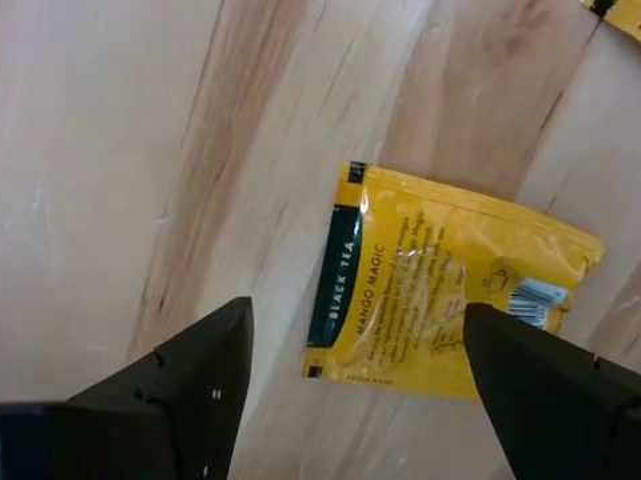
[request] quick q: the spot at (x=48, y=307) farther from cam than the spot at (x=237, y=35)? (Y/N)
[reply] Y
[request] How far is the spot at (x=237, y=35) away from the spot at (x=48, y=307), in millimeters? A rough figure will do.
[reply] approx. 94 mm
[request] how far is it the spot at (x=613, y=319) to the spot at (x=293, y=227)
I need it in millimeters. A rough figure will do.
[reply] approx. 102 mm
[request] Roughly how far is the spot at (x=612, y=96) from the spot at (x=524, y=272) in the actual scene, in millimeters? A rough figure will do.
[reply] approx. 50 mm
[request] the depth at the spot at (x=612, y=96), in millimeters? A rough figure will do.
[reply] approx. 107 mm
